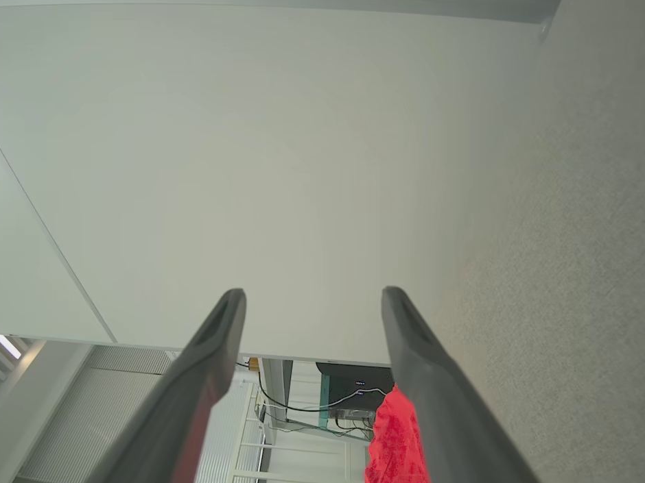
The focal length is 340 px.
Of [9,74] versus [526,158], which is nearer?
[526,158]

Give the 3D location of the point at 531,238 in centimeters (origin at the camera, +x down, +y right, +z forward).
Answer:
(-0.3, 16.8, 27.6)

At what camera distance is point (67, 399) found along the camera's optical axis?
234.8 cm

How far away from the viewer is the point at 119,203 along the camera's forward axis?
25.39 inches

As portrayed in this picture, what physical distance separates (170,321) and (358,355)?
546mm

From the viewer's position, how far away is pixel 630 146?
7.24 inches

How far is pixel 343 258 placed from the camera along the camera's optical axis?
0.721 metres

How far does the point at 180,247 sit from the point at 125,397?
2246 mm

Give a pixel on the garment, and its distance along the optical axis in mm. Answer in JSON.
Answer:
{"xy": [396, 439], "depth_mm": 507}

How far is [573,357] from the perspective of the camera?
0.687 feet

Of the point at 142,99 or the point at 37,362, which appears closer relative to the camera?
the point at 142,99

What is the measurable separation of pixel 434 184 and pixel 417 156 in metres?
0.066

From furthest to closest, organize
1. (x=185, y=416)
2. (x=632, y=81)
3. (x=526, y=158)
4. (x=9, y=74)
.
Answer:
1. (x=9, y=74)
2. (x=526, y=158)
3. (x=632, y=81)
4. (x=185, y=416)

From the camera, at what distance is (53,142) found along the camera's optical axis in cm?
55.9

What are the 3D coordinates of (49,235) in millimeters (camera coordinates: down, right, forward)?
(-14, -603, 714)

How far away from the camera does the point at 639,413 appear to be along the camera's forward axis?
0.160 m

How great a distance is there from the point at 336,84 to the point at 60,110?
44.5 cm

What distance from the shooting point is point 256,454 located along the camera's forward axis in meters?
2.231
